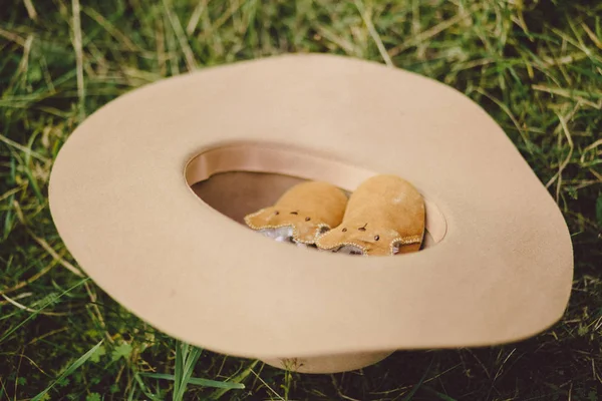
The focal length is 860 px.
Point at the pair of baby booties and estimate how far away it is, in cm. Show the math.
Pixel: (347, 219)
Endpoints: (245, 217), (423, 217)
Size in pixels = 423 − 245 = 178 px
Real size ≈ 12.8 cm
Depth = focal length × real size ÷ size in pixels = 860 × 12.8 ÷ 178 = 61.8 cm
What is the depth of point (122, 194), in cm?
57.0
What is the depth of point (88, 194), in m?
0.57
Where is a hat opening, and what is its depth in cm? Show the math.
Pixel: (276, 175)
Endpoints: (186, 165), (444, 218)
Size in pixels = √((444 − 186)² + (218 − 165)²) = 263 px
Real size ≈ 20.7 cm
Depth = focal length × real size ÷ size in pixels = 860 × 20.7 ÷ 263 = 67.7 cm
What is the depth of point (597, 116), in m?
0.76
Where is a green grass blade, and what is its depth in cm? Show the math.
Pixel: (197, 381)
Endpoints: (139, 373), (244, 387)
Size in pixels = √((244 − 139)² + (387 − 373)²) = 106 px
Real size ≈ 7.5 cm
Depth = focal length × real size ÷ size in pixels = 860 × 7.5 ÷ 106 = 60.8 cm
